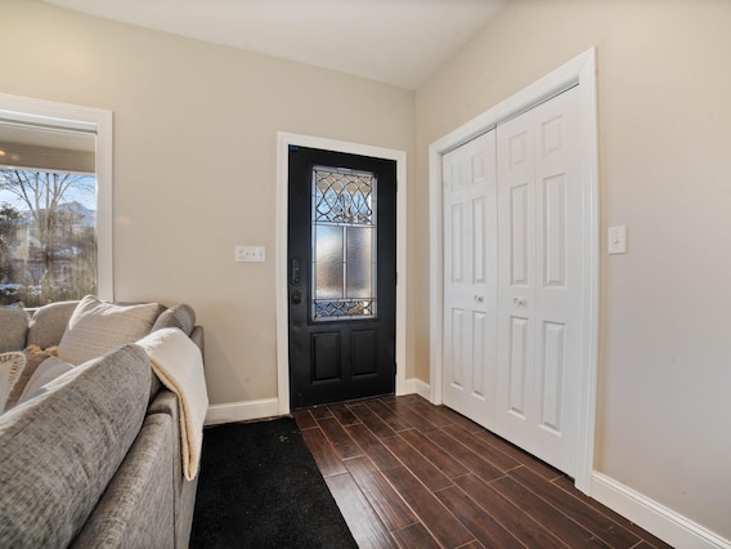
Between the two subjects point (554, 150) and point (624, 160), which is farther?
point (554, 150)

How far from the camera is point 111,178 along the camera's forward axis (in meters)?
2.21

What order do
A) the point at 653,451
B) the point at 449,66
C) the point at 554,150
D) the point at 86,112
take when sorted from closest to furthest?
1. the point at 653,451
2. the point at 554,150
3. the point at 86,112
4. the point at 449,66

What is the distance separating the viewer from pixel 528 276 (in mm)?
1947

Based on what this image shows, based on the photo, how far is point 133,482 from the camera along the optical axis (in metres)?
0.57

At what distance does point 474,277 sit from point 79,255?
8.89 feet

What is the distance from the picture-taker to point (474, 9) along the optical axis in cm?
206

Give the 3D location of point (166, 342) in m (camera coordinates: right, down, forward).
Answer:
(-0.65, 0.22, 1.12)

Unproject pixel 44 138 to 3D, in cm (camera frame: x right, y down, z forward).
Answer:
(-210, -89, 228)

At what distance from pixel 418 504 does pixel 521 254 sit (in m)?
1.45

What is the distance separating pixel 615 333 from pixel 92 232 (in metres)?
3.16

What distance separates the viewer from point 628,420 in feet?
4.66

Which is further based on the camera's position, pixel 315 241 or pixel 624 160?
pixel 315 241

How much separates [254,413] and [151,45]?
2.64 metres

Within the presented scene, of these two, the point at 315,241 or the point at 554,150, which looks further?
the point at 315,241

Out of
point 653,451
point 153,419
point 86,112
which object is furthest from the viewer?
point 86,112

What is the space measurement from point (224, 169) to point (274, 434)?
1875 mm

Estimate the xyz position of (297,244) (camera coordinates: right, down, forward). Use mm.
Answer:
(-516, -235, 2610)

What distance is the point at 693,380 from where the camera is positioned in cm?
122

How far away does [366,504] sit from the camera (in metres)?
1.55

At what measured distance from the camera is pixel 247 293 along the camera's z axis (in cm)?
251

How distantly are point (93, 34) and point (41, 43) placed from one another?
0.28 meters

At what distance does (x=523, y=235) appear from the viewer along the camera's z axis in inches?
77.4
